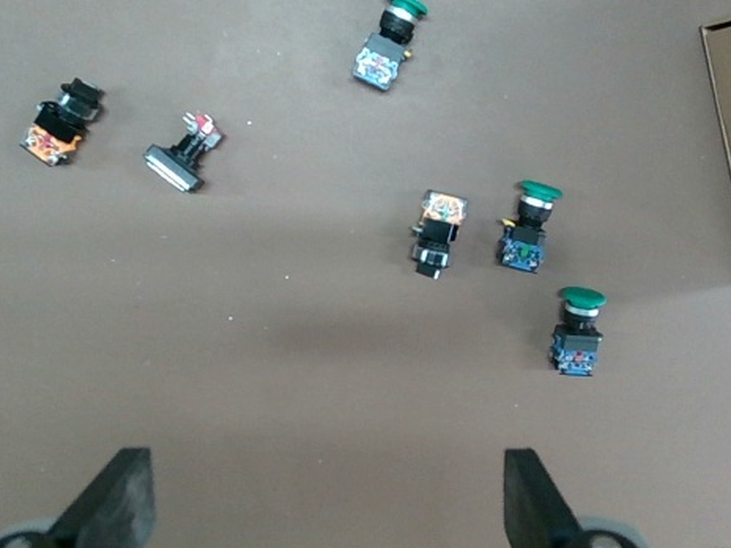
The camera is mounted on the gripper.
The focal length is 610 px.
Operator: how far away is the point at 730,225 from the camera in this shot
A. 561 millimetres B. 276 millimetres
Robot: A
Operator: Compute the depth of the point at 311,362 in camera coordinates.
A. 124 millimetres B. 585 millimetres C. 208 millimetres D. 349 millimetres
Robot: B
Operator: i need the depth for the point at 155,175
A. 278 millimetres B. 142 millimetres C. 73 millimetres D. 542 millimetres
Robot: D
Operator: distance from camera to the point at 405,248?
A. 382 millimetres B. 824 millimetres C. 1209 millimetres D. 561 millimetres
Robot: D
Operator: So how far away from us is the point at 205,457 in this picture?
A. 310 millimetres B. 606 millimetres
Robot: B
